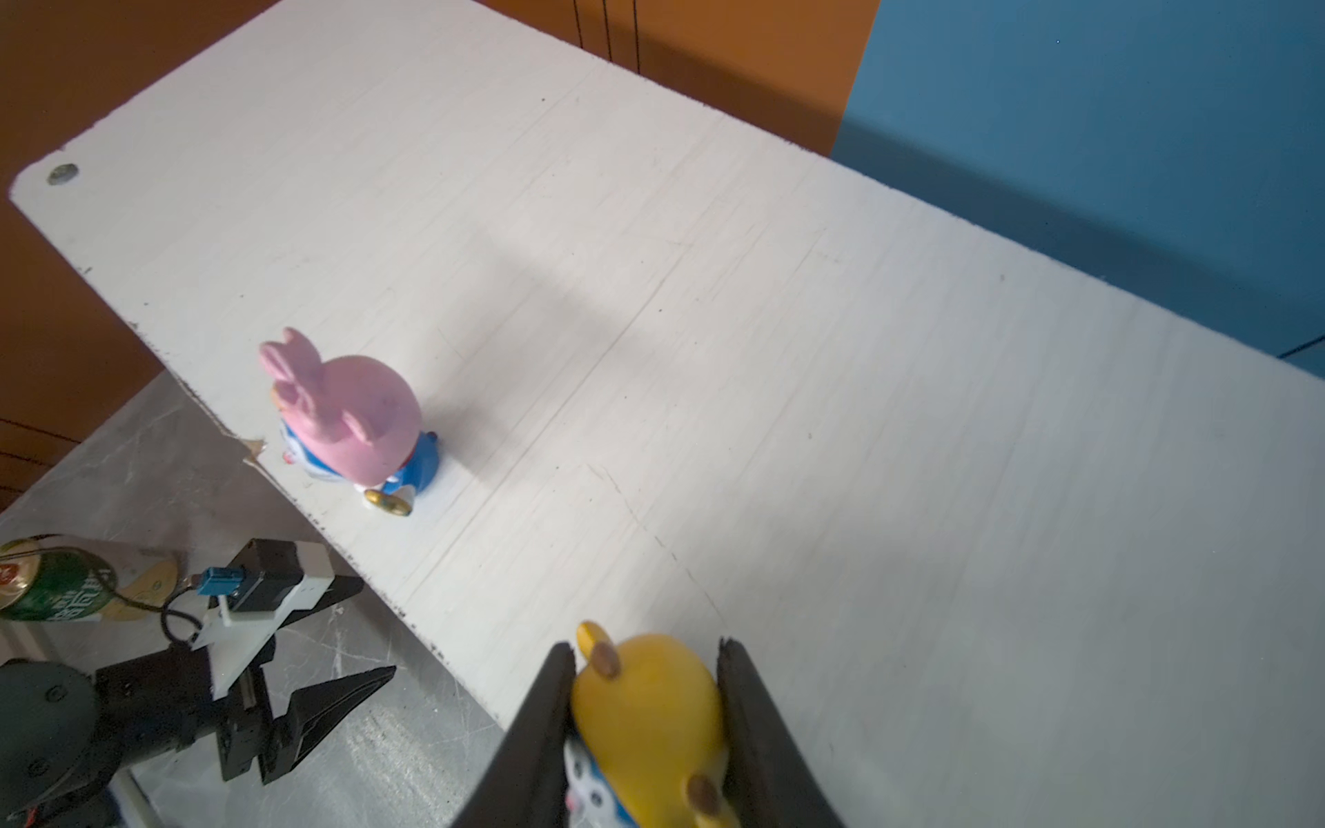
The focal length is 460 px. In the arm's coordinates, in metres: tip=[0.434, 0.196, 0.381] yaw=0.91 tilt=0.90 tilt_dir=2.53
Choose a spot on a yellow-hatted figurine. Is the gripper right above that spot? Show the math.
Yellow-hatted figurine: at (649, 708)
Going straight down, the gripper lands at: (651, 669)
Error right in the picture ≈ 0.001 m
Error up in the picture ≈ -0.004 m
Picture right, in the arm's axes = (cos(yaw), sin(yaw)) = (cos(0.91), sin(0.91)) = (0.614, 0.790)
Picture up, in the arm's axes = (-sin(yaw), cos(yaw)) = (-0.790, 0.614)
Move = error right * picture right + error up * picture up = 0.001 * (0.614, 0.790) + (-0.004) * (-0.790, 0.614) = (0.004, -0.002) m
Goal = tip + move = (0.434, 0.196) + (0.004, -0.002) = (0.438, 0.194) m
Length of the move = sqrt(0.004^2 + (-0.002)^2) = 0.004 m
Lined up (within 0.02 m)? 0.004 < 0.02, so yes
